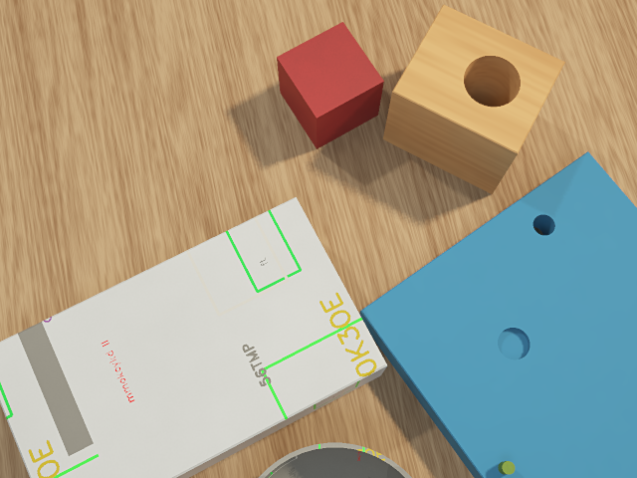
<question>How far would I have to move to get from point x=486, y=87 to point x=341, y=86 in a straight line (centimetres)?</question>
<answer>7</answer>
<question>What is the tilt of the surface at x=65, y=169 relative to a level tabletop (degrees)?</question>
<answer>0</answer>
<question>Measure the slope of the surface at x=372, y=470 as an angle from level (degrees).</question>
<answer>64</answer>
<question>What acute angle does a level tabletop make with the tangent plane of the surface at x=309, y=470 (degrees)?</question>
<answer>56</answer>
